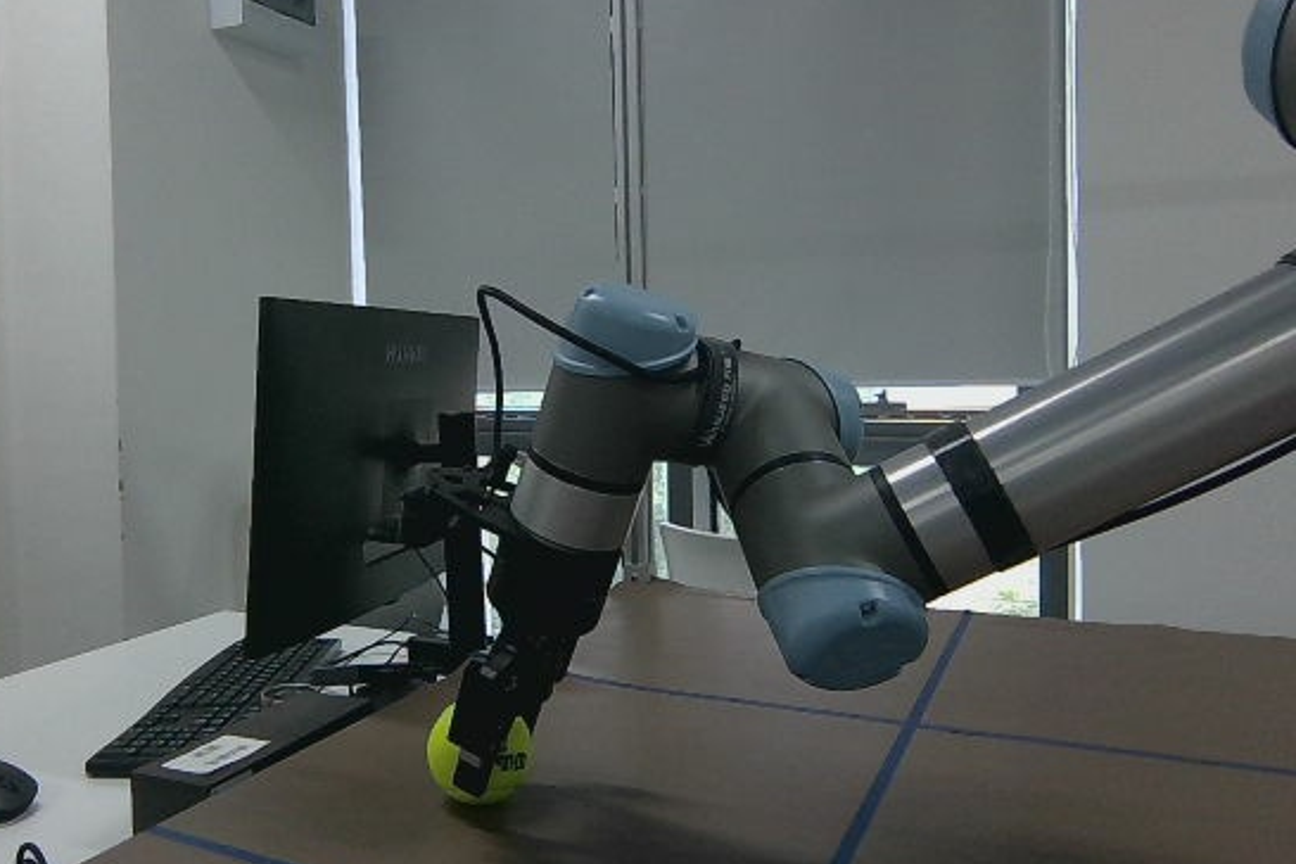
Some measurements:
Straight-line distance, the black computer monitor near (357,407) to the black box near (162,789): 39.4 cm.
